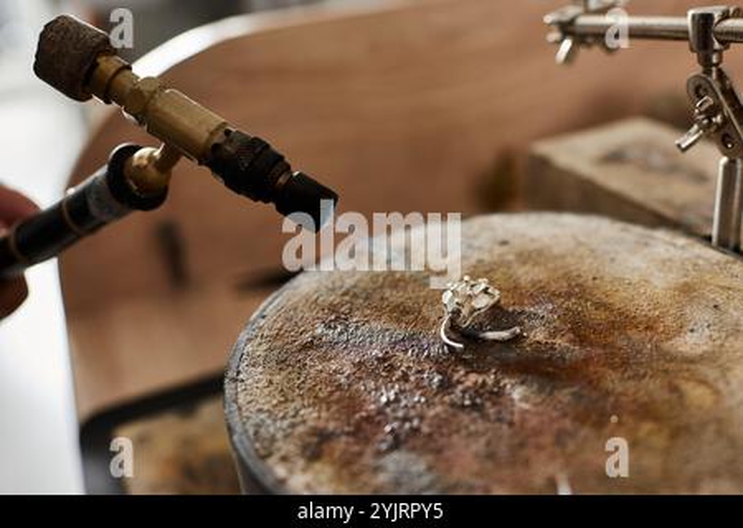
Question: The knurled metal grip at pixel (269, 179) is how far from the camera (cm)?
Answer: From the viewpoint of this photo, the knurled metal grip at pixel (269, 179) is 38.5 cm away.

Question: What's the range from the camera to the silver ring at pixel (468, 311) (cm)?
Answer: The distance between the lens and the silver ring at pixel (468, 311) is 41.1 cm.

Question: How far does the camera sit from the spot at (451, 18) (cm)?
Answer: The range from the camera to the spot at (451, 18) is 71.2 cm.

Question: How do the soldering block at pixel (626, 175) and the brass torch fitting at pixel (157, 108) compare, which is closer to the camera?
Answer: When the soldering block at pixel (626, 175) and the brass torch fitting at pixel (157, 108) are compared by distance to the camera, the closer is the brass torch fitting.

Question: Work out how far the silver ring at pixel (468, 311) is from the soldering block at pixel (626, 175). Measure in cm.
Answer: The real-world distance between the silver ring at pixel (468, 311) and the soldering block at pixel (626, 175) is approximately 23.2 cm.

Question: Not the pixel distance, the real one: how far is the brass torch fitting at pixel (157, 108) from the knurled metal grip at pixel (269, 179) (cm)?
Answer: The actual distance between the brass torch fitting at pixel (157, 108) and the knurled metal grip at pixel (269, 179) is close to 4.5 cm.

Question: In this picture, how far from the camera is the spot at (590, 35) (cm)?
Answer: The distance from the camera to the spot at (590, 35) comes out to 47.0 cm.

